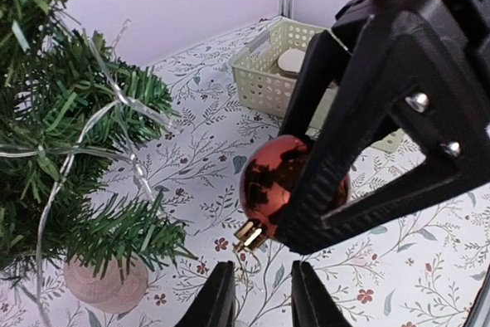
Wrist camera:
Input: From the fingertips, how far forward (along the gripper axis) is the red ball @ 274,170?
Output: 28 millimetres
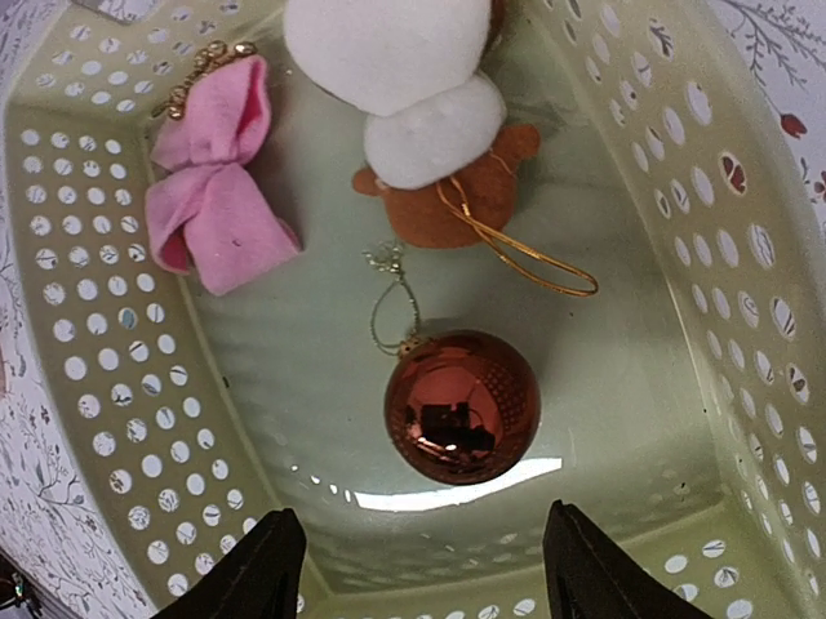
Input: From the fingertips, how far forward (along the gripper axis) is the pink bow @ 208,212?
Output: 88 millimetres
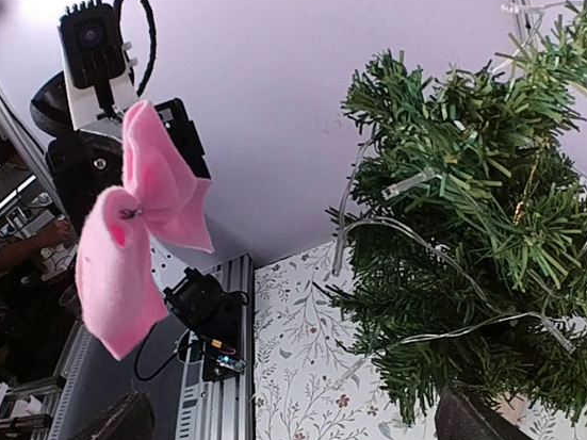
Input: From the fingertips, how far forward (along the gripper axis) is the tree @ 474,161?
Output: 70 millimetres
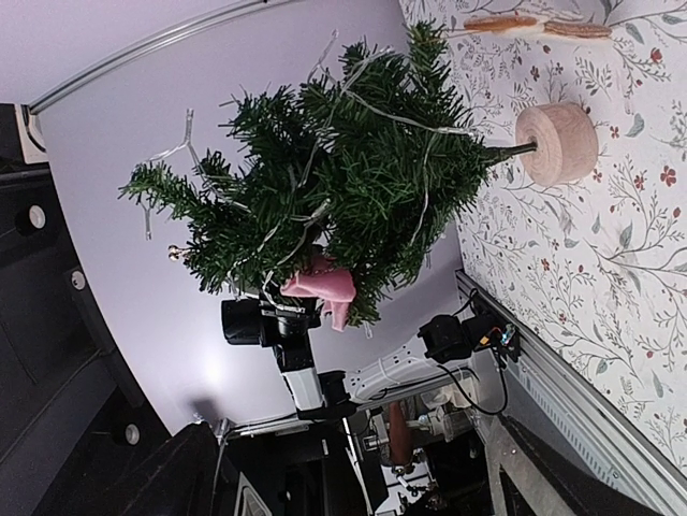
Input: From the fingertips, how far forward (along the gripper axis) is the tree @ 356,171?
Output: 153 millimetres
